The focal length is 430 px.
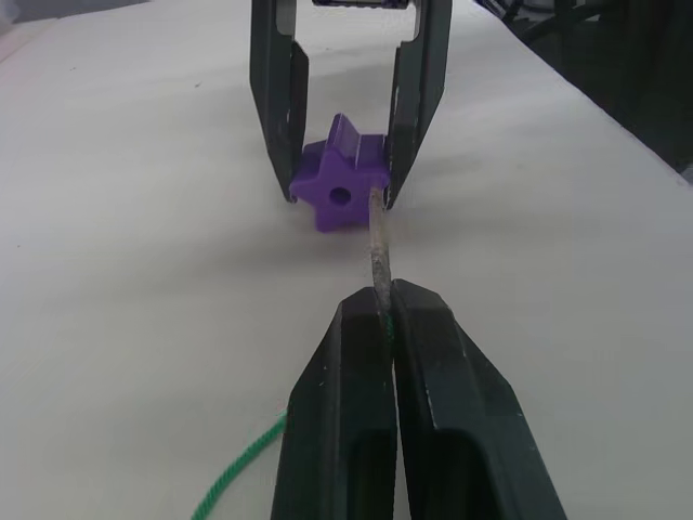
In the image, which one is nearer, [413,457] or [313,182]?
[413,457]

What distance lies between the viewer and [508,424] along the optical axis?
0.06m

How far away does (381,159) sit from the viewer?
0.14 meters

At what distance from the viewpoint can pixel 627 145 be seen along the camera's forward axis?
16.9cm

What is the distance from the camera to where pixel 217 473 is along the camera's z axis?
96 millimetres

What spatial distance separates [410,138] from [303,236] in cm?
5.0

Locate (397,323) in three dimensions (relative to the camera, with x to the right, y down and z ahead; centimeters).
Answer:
(0.9, 1.2, 7.8)

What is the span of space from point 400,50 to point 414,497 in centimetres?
11.5

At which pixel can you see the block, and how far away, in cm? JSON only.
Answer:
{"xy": [341, 186], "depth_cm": 14.1}

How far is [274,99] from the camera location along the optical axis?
0.429ft

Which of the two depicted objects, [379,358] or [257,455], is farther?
[257,455]

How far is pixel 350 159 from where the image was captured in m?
0.14

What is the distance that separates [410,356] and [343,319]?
14 millimetres

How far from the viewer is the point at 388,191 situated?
0.14 metres

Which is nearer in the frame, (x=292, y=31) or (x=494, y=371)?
(x=494, y=371)

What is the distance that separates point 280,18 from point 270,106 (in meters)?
0.03

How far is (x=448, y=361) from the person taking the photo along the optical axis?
6.6cm

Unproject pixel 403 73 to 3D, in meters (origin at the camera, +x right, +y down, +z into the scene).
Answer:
(0.017, -0.055, 0.125)
